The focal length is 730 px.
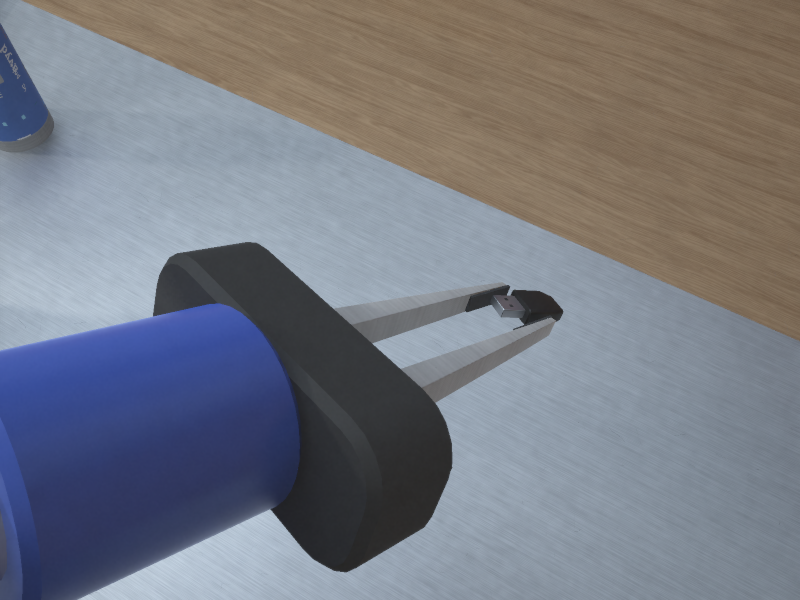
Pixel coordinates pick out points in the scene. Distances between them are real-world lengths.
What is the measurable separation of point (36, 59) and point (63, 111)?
3.50 inches

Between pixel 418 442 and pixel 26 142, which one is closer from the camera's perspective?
pixel 418 442

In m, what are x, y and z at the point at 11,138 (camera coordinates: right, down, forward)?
(-0.364, -0.151, 0.685)

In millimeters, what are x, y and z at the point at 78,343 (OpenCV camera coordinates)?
(-83, 11, 190)

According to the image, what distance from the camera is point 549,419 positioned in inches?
22.08

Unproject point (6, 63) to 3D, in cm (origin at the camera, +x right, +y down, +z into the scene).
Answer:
(-34.1, -20.5, 63.4)

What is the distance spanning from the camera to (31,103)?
676 mm

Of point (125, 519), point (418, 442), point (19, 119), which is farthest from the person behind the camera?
point (19, 119)

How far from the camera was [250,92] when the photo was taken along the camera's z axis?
1608mm

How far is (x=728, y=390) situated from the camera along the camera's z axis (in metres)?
0.574

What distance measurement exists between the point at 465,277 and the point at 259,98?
1119 mm

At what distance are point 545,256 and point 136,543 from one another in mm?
508

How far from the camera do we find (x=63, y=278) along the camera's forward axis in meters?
0.627

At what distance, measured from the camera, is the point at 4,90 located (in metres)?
0.645

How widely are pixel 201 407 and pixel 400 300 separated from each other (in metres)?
0.128

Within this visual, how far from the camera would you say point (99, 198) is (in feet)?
2.205

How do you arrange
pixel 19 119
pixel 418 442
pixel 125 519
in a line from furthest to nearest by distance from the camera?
pixel 19 119 → pixel 418 442 → pixel 125 519

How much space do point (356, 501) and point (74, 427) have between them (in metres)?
0.075

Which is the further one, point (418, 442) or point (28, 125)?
point (28, 125)

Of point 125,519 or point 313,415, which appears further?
point 313,415

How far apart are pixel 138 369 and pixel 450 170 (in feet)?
4.421

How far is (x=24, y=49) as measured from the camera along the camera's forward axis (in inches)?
30.58

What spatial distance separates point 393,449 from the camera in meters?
0.201
